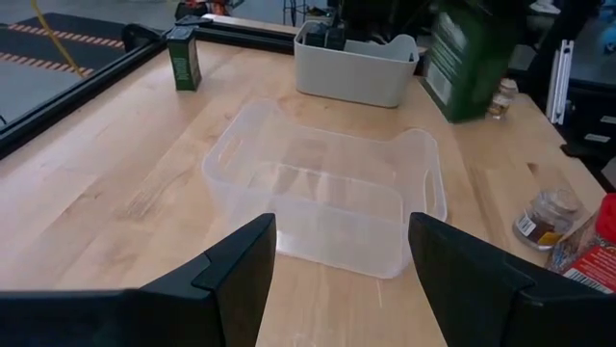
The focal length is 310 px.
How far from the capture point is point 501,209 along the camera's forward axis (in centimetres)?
36.2

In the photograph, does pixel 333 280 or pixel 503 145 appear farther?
pixel 503 145

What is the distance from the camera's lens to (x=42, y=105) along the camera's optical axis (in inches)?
15.26

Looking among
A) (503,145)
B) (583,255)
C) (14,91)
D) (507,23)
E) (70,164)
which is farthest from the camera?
(14,91)

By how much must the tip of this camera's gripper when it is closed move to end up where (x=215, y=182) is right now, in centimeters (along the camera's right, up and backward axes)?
(-8.4, 1.4, -13.2)

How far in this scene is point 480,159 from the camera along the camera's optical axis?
17.05 inches

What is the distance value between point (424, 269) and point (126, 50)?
704 millimetres

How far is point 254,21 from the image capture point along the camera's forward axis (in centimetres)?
77.4

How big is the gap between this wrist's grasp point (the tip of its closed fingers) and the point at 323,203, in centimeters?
23.3

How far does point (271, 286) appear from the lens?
0.264 metres

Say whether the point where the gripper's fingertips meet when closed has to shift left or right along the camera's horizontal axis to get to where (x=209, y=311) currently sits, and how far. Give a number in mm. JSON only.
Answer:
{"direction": "left", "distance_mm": 29}

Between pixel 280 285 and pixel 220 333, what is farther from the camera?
pixel 280 285

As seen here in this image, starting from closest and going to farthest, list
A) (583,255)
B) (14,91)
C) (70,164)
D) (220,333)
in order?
1. (220,333)
2. (583,255)
3. (70,164)
4. (14,91)

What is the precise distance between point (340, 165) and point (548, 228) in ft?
0.739

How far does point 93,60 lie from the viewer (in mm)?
2368

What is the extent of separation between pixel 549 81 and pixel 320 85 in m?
0.433

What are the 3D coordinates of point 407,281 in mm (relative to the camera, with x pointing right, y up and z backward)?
(87, -95, -280)

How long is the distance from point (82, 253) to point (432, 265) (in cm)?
29.8

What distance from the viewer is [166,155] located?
1.227 feet

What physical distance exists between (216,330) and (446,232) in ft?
0.205

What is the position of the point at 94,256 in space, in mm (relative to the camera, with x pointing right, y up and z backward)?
(-187, -69, -267)

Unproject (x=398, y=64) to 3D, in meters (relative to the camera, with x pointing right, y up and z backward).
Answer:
(0.129, 0.164, -0.454)

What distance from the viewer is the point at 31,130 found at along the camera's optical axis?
369 mm

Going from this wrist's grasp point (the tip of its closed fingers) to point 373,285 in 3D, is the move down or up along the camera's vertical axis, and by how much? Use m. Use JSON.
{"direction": "down", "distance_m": 0.077}

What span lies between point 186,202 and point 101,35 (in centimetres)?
323.4

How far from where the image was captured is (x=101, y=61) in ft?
7.761
